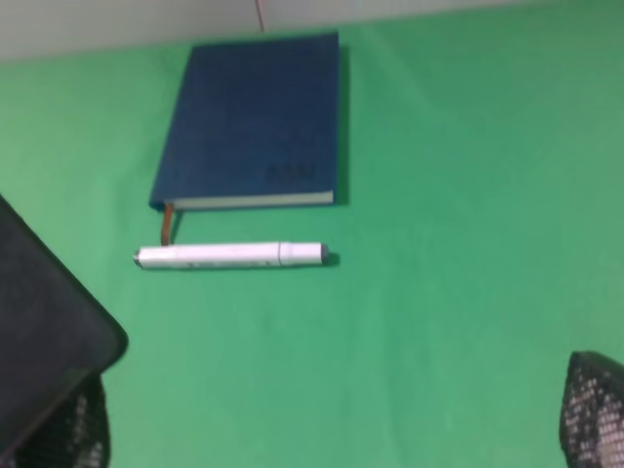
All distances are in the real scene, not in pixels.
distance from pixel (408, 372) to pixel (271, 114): 27 centimeters
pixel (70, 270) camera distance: 48 centimeters
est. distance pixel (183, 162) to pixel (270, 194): 9 centimeters
